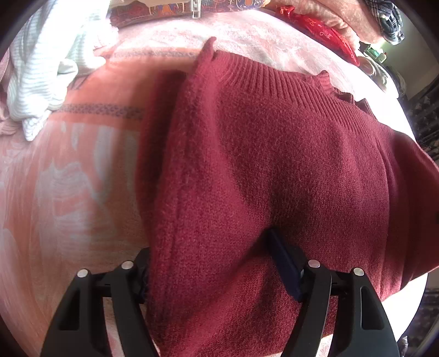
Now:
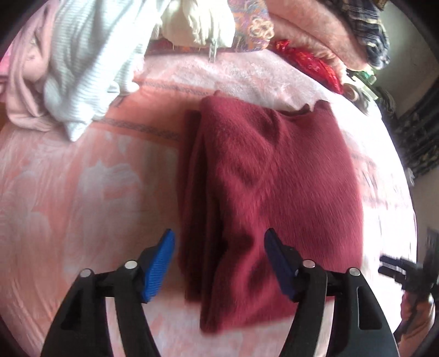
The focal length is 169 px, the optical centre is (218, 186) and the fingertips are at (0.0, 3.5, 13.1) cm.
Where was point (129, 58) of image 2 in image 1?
[84, 28]
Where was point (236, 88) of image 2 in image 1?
[232, 47]
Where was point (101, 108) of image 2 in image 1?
[55, 94]
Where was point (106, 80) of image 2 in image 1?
[53, 60]
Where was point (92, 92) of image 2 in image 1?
[36, 78]
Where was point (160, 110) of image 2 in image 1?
[125, 82]
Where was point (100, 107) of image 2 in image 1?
[55, 94]
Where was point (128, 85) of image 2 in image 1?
[87, 60]
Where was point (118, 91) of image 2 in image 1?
[75, 70]
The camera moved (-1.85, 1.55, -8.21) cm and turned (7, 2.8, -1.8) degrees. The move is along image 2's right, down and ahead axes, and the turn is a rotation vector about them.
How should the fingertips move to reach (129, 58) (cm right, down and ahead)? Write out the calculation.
Match in image 1: (84, 28)
Lens distortion: too large to triangulate
Depth ≈ 17.1 cm
Right of the camera ≈ -13.4 cm
Down from the camera ≈ -19.2 cm
Offset = (right, down, depth) − fingertips = (-13.4, -19.2, 17.1) − (0.0, 3.5, 13.1) = (-13.4, -22.7, 4.0) cm
Between the fingers? no
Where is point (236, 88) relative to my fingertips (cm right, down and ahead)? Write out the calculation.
Match in image 1: (232, 47)
Lens distortion: too large to triangulate
Depth ≈ 28.1 cm
Right of the camera ≈ 3.4 cm
Down from the camera ≈ -18.6 cm
Offset = (right, down, depth) − fingertips = (3.4, -18.6, 28.1) − (0.0, 3.5, 13.1) = (3.4, -22.1, 15.0) cm
Between the fingers? no
